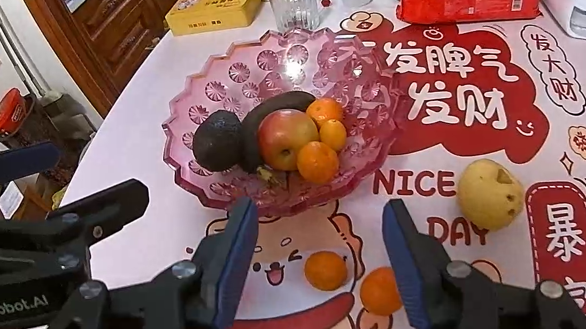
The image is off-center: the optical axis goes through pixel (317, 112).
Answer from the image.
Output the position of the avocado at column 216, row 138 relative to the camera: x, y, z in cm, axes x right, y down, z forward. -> (-10.7, 1.7, 32.5)
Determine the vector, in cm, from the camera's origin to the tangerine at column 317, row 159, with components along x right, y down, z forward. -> (-0.3, 3.6, 30.9)
